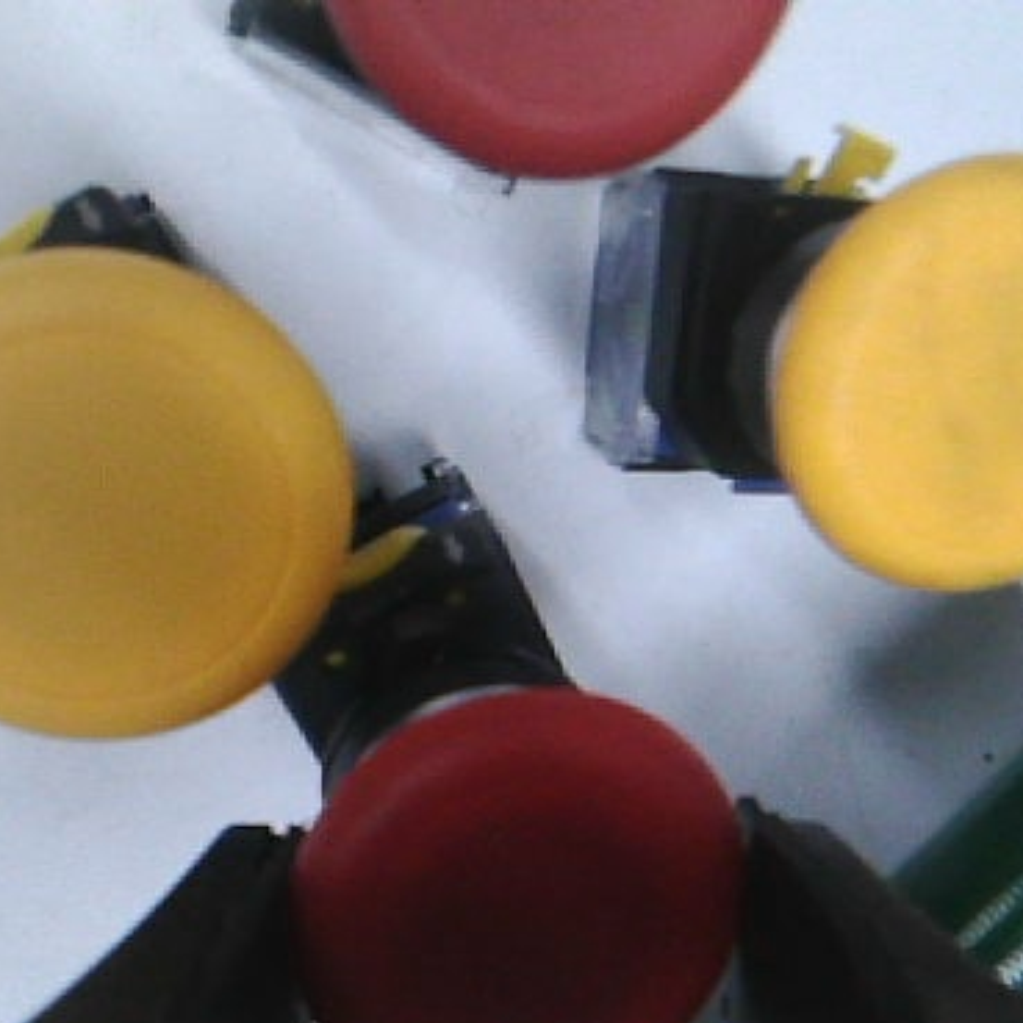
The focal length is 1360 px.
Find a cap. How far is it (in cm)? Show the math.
Pixel: (95, 464)
Edges: (92, 250), (92, 733)
Apparent size = 733 − 250 = 483 px
Real size ≈ 3.7 cm
Distance = focal length × real size / apparent size = 1360 × 3.7 / 483 = 10.4 cm
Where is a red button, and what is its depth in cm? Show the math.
Pixel: (519, 874)
Edges: (296, 933), (741, 869)
Apparent size = √((741 − 296)² + (933 − 869)²) = 450 px
Real size ≈ 3.9 cm
Distance = focal length × real size / apparent size = 1360 × 3.9 / 450 = 11.8 cm
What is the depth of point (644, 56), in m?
0.106
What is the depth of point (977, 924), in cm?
14.9
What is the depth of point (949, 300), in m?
0.116
